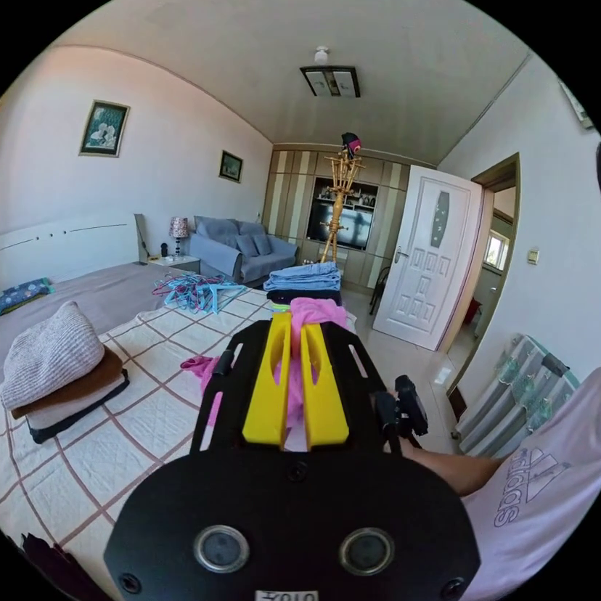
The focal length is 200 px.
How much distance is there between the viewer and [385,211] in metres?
4.114

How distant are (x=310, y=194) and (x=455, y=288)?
3.701 metres

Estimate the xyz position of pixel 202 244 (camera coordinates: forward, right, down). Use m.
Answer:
(2.694, -1.413, -0.826)

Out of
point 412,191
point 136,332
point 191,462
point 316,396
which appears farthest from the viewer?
point 412,191

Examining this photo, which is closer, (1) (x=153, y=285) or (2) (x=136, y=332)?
(2) (x=136, y=332)

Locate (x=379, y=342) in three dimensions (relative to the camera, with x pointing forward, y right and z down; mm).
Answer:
(2674, 1098, 573)

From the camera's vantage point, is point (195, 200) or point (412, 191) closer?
point (412, 191)

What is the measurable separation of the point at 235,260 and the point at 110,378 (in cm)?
228.3

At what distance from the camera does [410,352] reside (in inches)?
100.67

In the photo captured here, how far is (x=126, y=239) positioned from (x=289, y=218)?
12.126 feet

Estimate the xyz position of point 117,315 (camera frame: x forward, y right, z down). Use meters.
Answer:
(0.902, -1.083, 0.067)

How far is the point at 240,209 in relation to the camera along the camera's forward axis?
409.3 cm

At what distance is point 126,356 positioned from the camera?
2.096 ft

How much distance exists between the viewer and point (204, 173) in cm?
286.2

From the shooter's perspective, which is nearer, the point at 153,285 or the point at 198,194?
the point at 153,285

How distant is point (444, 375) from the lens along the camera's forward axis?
2.134 meters

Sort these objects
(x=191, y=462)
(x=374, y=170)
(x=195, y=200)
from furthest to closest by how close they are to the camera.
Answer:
(x=374, y=170), (x=195, y=200), (x=191, y=462)

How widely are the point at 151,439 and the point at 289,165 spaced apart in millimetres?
5515

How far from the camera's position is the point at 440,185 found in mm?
2126

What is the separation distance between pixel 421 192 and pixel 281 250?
311.7 cm

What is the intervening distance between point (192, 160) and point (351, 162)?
2.469m

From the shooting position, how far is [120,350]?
654 millimetres

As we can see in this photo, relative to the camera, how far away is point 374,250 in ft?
14.476
